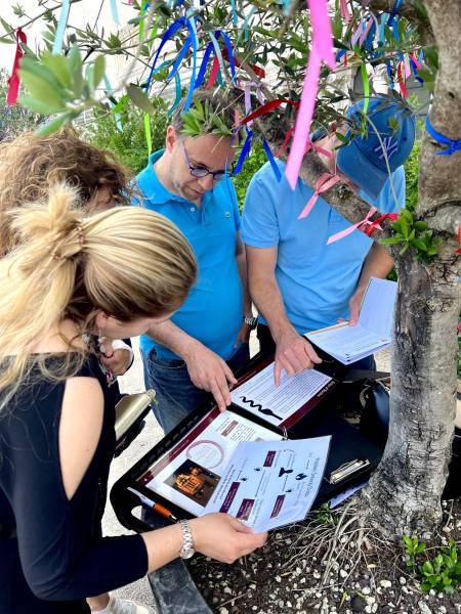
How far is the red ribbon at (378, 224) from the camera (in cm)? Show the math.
Opposite edges: (366, 233), (397, 213)
True size ≈ 8.0 cm
Size in the image = √((397 - 366)² + (233 - 213)²) = 37 px
Focal length ≈ 490 px
Distance from the camera = focal length × true size / size in the image = 490 × 8.0 / 37 = 105.9 cm
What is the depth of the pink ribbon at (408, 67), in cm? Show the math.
Opposite edges: (406, 53), (408, 77)
True size ≈ 5.3 cm
Size in the image = √((408 - 406)² + (77 - 53)²) = 24 px
Distance from the camera = focal length × true size / size in the image = 490 × 5.3 / 24 = 108.2 cm
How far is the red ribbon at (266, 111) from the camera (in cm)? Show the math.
Opposite edges: (242, 120), (299, 103)
True size ≈ 11.4 cm
Size in the image = √((299 - 242)² + (120 - 103)²) = 59 px
Distance from the camera = focal length × true size / size in the image = 490 × 11.4 / 59 = 94.7 cm
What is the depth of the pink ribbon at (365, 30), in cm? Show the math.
Opposite edges: (371, 18), (359, 46)
True size ≈ 6.1 cm
Size in the image = √((371 - 359)² + (46 - 18)²) = 30 px
Distance from the camera = focal length × true size / size in the image = 490 × 6.1 / 30 = 99.6 cm
